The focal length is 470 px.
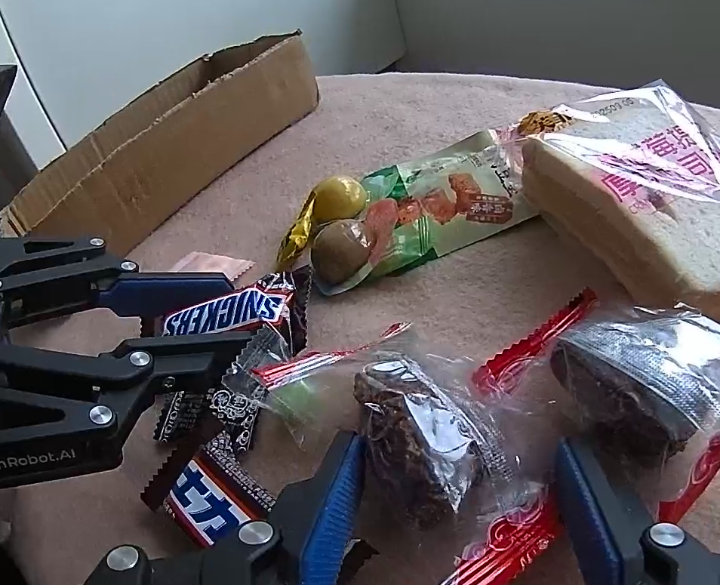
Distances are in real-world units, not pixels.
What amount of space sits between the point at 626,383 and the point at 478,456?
0.128 feet

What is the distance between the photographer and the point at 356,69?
2.389 ft

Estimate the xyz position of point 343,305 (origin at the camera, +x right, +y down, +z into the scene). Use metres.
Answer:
(-0.007, 0.005, 0.186)

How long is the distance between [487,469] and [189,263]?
193mm

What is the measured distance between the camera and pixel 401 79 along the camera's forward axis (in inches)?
13.65

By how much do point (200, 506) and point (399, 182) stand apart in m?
0.17

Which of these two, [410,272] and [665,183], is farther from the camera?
[410,272]

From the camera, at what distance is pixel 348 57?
0.70 meters

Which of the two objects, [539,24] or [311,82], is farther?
[539,24]

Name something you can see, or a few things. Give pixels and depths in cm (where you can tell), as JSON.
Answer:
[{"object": "bagged bread", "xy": [672, 204], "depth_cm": 12.5}, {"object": "clear red-edged wrapper", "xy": [427, 454]}]

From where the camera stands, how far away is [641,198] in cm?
13.0

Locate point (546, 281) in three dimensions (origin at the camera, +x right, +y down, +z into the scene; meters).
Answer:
(0.068, -0.005, 0.162)

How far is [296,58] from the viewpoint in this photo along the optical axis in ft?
1.03

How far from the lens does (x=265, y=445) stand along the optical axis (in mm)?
149

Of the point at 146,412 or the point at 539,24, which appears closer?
the point at 146,412

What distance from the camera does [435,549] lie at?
0.339 ft

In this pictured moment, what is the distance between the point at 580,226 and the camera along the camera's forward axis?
6.06 inches

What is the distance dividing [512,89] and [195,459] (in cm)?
28.6
